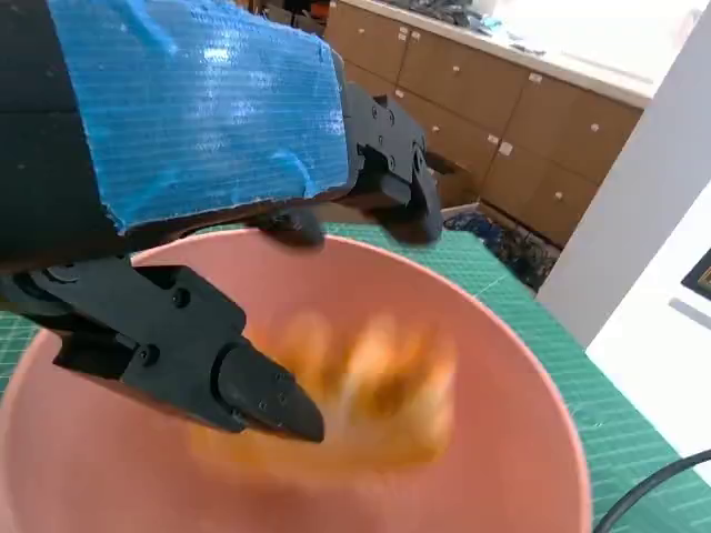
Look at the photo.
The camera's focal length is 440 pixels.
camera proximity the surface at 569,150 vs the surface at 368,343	The surface at 368,343.
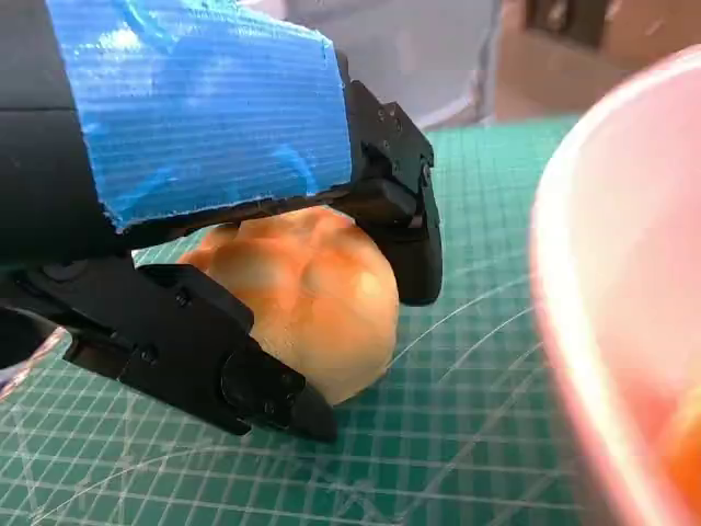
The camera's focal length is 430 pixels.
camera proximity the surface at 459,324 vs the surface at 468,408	The surface at 468,408.
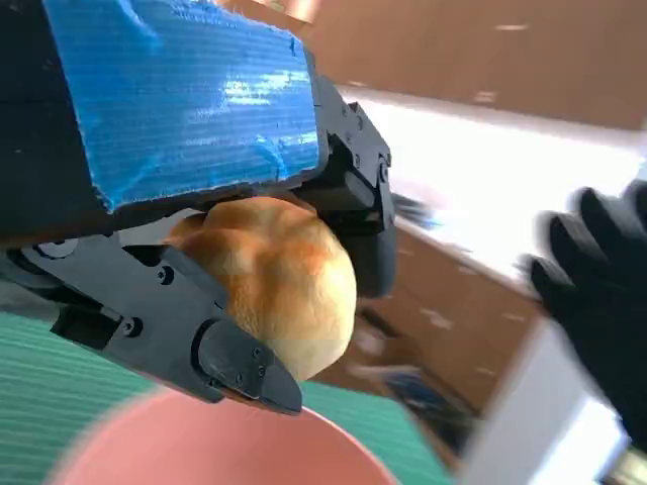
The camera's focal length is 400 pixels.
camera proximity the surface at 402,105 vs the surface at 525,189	The surface at 525,189.
